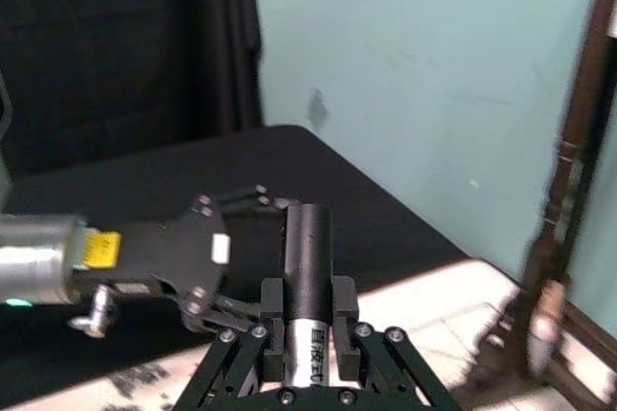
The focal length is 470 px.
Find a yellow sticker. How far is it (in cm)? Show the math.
Pixel: (101, 251)
Endpoints: (86, 247), (117, 252)
Span in the image = √((117 − 86)² + (252 − 247)²) = 31 px
Actual span ≈ 2.1 cm
Distance = focal length × actual span / span in the image = 470 × 2.1 / 31 = 31.8 cm
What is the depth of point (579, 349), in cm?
29.1
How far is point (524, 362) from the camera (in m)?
0.306
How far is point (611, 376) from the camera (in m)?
0.254
